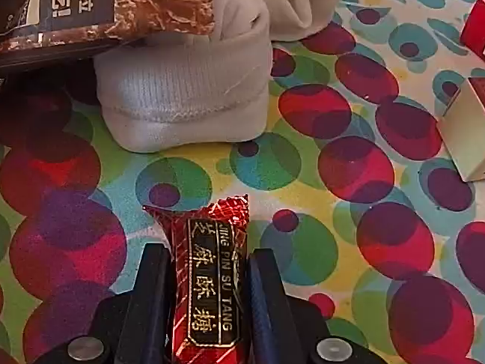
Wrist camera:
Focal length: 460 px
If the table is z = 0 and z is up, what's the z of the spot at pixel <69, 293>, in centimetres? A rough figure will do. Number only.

0

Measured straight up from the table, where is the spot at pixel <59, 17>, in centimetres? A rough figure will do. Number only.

5

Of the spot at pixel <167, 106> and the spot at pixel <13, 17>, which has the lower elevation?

spot at pixel <167, 106>

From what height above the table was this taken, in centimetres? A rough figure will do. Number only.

12

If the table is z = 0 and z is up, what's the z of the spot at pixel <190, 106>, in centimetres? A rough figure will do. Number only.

2

